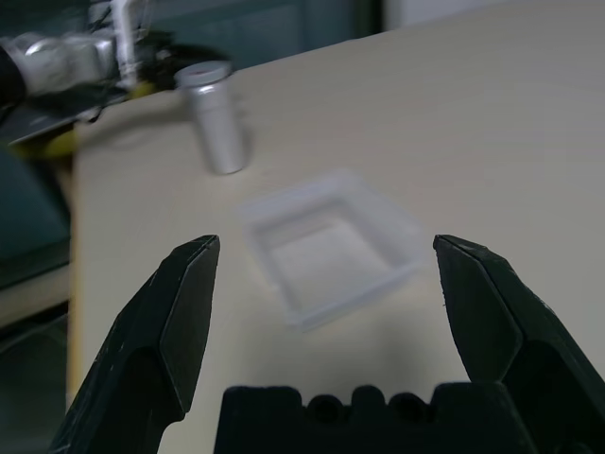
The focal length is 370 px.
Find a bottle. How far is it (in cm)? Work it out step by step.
Position in the image: (216, 117)
Opposite edges: (201, 62), (224, 174)
Size in the image = √((224 - 201)² + (174 - 62)²) = 114 px
Physical size ≈ 11.8 cm
Depth = focal length · physical size / size in the image = 370 · 11.8 / 114 = 38.3 cm
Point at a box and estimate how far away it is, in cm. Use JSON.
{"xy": [326, 246], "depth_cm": 29.3}
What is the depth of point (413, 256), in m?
0.262
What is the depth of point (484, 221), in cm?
28.5
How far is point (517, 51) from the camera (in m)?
0.626
